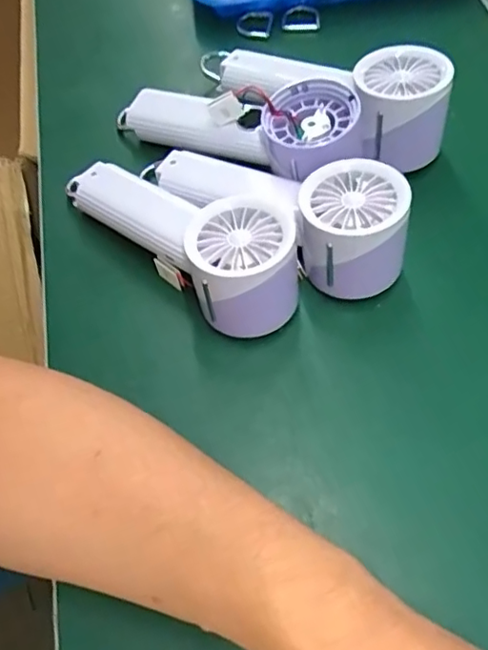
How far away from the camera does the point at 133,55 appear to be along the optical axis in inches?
20.24

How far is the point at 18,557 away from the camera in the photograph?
276mm

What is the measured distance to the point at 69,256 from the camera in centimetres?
42.4

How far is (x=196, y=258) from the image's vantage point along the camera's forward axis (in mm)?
330

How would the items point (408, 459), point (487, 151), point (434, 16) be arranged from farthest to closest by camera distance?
point (434, 16) → point (487, 151) → point (408, 459)

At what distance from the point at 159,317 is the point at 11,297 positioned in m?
0.160

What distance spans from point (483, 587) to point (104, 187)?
336 mm

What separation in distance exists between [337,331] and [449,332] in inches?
2.58

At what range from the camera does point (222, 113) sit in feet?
1.298

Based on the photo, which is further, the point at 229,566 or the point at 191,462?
the point at 191,462

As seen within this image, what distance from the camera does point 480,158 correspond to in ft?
1.405

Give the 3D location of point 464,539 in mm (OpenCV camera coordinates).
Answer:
(121, 118, 328)

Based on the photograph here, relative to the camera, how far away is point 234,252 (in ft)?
1.078

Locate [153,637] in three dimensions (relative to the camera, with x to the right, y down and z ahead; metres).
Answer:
(-0.044, 0.153, 0.289)

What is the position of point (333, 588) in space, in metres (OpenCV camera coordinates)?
(0.035, 0.103, 0.233)

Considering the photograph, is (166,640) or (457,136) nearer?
(166,640)

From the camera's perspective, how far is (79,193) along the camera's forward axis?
40.2cm

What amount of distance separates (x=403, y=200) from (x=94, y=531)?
23.8 centimetres

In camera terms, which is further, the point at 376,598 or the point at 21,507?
the point at 21,507

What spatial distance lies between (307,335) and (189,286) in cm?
8.2

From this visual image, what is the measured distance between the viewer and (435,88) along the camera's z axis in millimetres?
371

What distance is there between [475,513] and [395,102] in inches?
9.87

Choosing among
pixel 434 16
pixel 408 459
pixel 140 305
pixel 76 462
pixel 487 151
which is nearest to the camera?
pixel 76 462
